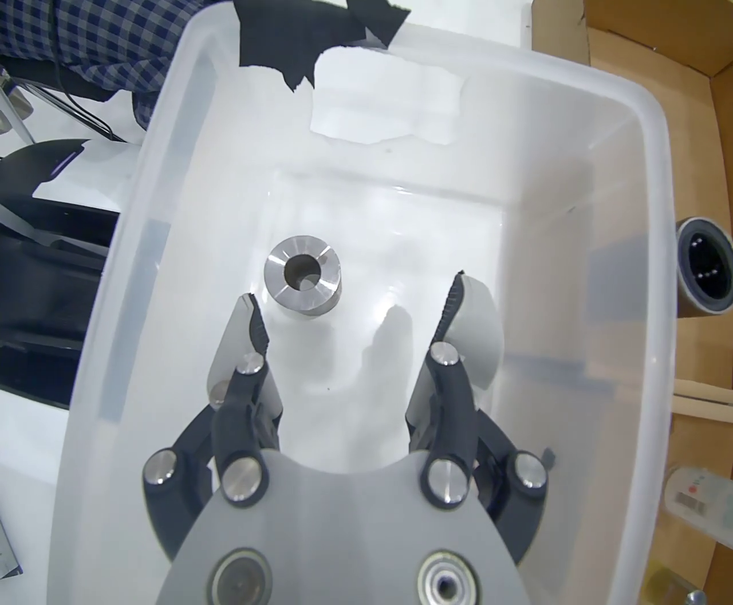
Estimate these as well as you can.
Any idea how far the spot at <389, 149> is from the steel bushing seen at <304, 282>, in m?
roughly 0.095 m
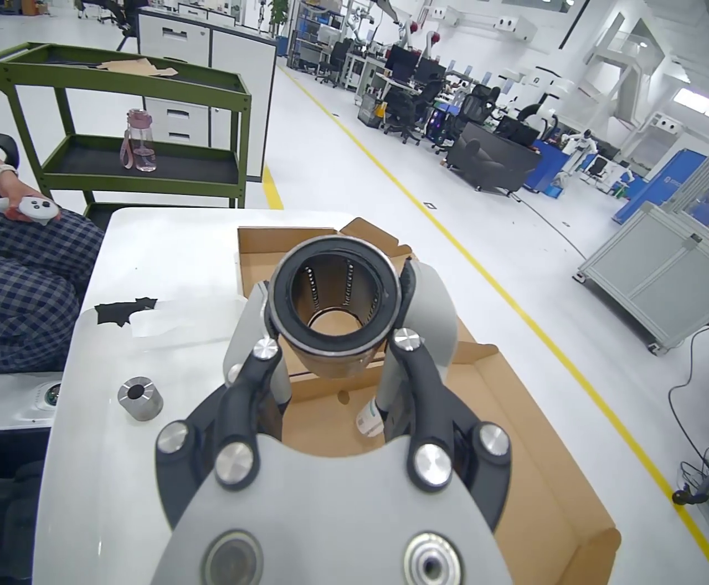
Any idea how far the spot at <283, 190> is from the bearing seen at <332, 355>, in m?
roughly 2.087 m
